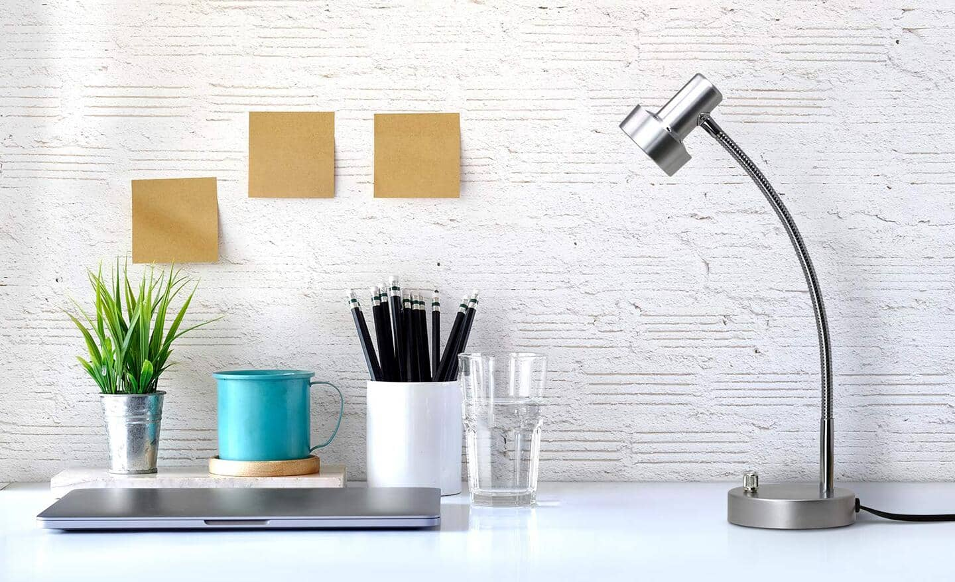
Input: From the camera, how far is the laptop lid (centimetres)?
Output: It's 103.3 cm away.
Input: What is the depth value of the wooden coaster (centimetres)?
Output: Depth: 114.1 cm.
Input: How far does the camera sit from the glass of water near 503,425 (centimetres)?
Output: The camera is 110.9 cm from the glass of water near 503,425.
Input: Now find how far the gooseneck desk lamp near 753,494 is from the white ceramic pencil holder near 414,435. In centimetres, please.
Output: Roughly 28.3 cm.
